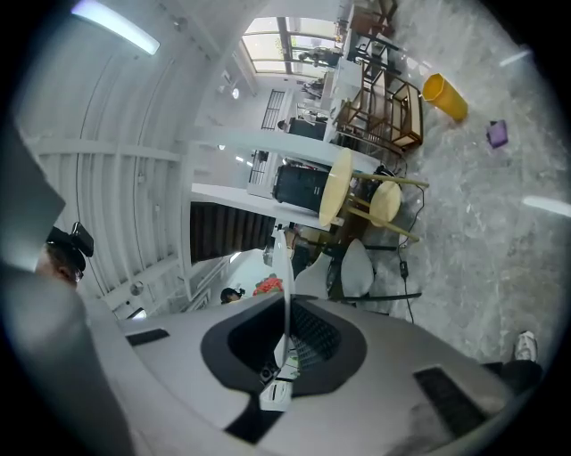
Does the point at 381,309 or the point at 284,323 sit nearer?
the point at 284,323

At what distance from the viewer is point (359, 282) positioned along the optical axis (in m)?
0.677

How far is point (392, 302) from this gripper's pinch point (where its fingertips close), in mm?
1124

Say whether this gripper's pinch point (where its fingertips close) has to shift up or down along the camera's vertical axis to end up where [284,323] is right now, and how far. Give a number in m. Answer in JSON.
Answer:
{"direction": "down", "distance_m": 0.025}

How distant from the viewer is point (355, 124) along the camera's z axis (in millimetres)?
910

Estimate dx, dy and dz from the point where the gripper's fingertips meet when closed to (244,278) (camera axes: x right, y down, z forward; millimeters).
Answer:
(-1252, 1541, 3676)

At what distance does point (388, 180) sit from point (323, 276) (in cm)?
85.8

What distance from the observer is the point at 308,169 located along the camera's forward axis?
1.648 m

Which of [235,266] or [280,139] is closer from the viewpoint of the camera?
[280,139]

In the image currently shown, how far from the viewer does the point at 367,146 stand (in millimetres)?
1288

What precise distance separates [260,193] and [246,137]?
4.887 feet

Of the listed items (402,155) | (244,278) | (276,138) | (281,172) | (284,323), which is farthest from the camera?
(244,278)

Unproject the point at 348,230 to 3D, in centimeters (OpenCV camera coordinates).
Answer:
(70.4, 5.5, 143.7)

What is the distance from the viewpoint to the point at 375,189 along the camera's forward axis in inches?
41.26

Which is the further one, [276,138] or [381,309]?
[276,138]

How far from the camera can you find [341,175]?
725 millimetres

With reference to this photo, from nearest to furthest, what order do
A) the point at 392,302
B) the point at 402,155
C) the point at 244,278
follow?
the point at 392,302, the point at 402,155, the point at 244,278

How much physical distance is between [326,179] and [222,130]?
137.9 cm

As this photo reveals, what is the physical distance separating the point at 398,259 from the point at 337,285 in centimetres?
60.3

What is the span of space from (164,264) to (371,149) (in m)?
3.412

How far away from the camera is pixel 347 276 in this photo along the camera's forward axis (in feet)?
2.763

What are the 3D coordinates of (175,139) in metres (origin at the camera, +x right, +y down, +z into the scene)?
(-1.500, -1.169, 1.327)

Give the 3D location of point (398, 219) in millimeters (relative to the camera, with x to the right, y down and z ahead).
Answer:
(922, -48, 916)

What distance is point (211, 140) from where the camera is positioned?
1322 millimetres

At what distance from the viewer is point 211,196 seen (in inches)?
74.68

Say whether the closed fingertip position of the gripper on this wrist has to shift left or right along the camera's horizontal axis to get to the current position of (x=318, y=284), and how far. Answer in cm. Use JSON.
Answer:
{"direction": "right", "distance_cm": 25.9}

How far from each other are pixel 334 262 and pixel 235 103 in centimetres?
450.9
